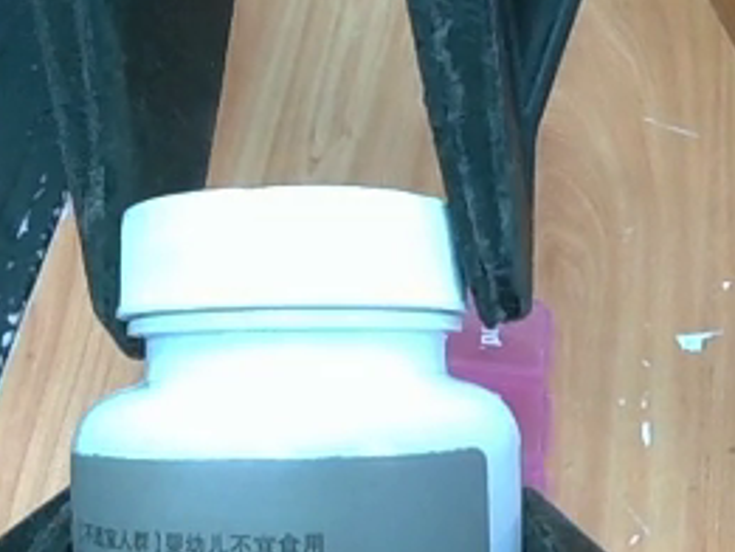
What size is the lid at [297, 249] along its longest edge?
3.4 cm.
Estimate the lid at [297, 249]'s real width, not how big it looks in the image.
1.2 cm.
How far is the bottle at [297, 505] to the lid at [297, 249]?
2.4 cm.
